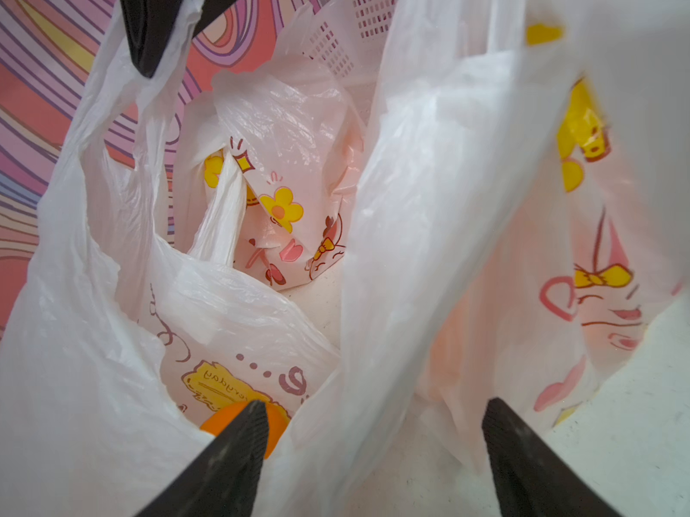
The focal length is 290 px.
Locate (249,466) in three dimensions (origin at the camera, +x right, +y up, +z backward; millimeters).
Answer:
(-27, -56, -87)

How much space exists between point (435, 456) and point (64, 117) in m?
0.611

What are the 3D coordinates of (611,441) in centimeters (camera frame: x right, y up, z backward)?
(14.1, -9.1, -14.0)

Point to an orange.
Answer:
[211,425]

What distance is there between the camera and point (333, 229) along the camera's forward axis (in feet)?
0.907

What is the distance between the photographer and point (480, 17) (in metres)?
0.064

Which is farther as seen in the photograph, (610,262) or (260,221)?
(260,221)

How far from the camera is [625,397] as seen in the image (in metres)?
0.145

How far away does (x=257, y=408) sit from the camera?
0.093 m

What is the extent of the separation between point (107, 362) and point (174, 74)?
0.472 ft

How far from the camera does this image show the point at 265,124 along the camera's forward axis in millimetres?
224

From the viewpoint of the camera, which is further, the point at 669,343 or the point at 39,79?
the point at 39,79

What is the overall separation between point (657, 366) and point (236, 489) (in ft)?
0.691

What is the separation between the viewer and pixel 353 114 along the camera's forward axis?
25.3 centimetres

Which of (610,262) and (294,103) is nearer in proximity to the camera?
(610,262)

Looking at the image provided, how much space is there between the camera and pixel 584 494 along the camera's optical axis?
56 millimetres

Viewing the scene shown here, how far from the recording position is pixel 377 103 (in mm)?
91

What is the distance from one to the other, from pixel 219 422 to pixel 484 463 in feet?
0.580
